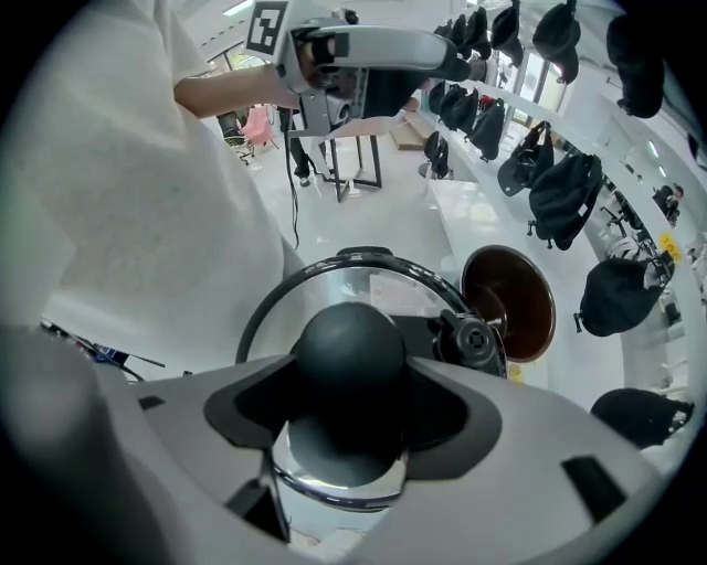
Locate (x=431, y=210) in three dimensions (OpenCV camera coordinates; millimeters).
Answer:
(708, -600, 1334)

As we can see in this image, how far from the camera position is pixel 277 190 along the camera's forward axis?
1743mm

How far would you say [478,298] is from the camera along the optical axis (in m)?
0.34

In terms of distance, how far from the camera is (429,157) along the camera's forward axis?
3.440 feet

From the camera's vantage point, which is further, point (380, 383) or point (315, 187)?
point (315, 187)

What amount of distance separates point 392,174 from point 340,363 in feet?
6.54

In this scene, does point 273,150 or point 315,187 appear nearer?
point 315,187

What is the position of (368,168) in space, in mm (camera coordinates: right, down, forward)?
(194, -1254, 1699)

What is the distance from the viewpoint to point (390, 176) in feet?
5.32

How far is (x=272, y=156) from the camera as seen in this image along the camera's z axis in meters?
2.21

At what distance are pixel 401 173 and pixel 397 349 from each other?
79.38 inches

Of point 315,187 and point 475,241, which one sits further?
point 315,187

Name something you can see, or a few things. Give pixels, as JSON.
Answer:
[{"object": "glass lid", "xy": [330, 292]}]

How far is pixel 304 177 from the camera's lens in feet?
5.17

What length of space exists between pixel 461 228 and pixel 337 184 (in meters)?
1.09

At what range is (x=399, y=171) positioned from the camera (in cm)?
165.2

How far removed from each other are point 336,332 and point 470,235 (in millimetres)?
1239

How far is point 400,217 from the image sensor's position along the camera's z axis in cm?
133.4
